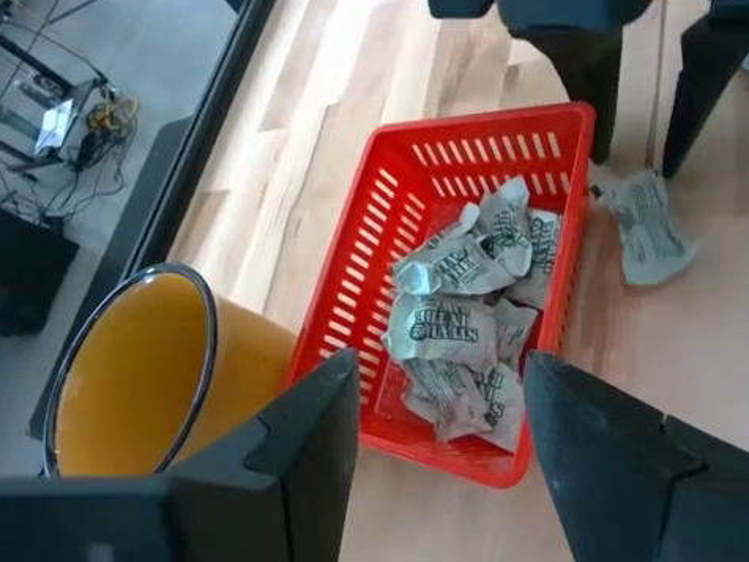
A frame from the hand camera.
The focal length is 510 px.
Find the depth of the red basket seen at (435, 161). (in cm)
26.2
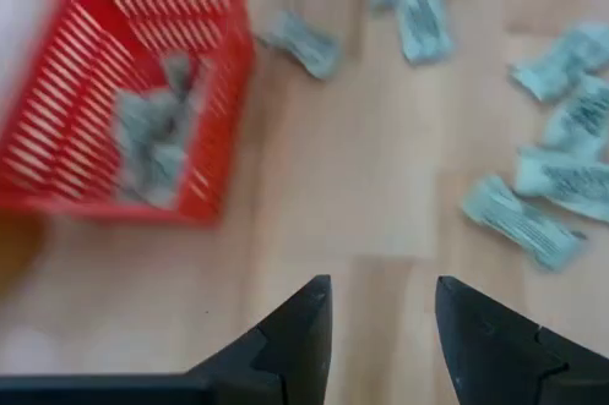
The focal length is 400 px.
Find the depth of the red basket seen at (49, 173). (in cm)
21.8
